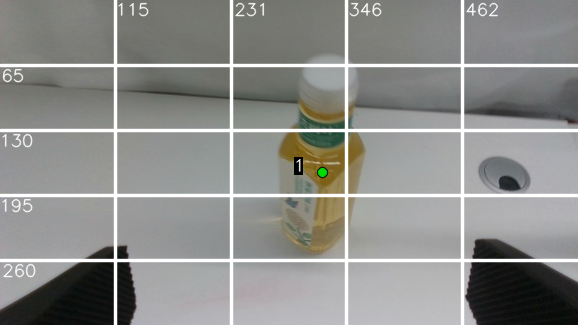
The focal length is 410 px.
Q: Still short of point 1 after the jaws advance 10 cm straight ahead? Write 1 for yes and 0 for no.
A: 1
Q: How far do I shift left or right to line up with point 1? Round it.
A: 2 cm to the right
